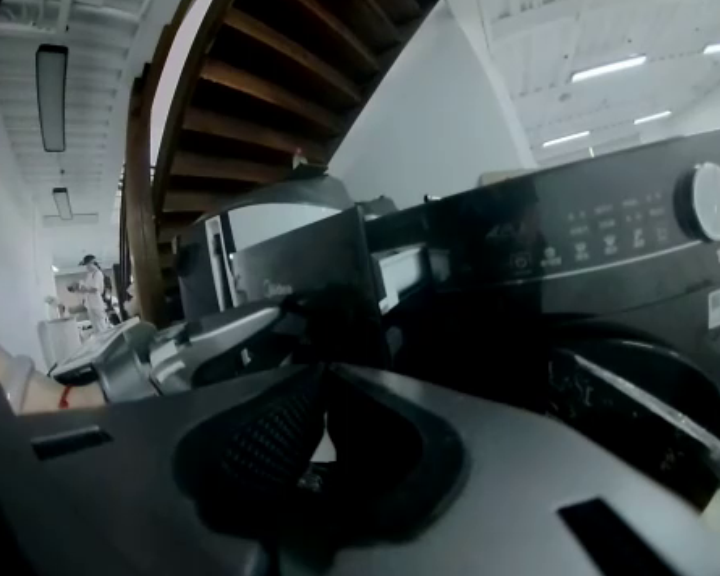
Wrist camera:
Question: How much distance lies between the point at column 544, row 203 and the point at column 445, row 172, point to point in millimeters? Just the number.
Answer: 1616

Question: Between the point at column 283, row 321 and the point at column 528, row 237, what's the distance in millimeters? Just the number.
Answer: 235

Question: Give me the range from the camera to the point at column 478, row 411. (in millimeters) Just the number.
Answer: 75

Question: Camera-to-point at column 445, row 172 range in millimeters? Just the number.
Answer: 1555

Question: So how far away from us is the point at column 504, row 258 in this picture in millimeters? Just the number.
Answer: 213

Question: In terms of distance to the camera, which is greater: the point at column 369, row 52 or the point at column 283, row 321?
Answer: point at column 369, row 52

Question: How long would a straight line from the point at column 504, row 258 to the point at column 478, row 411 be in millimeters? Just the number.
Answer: 180

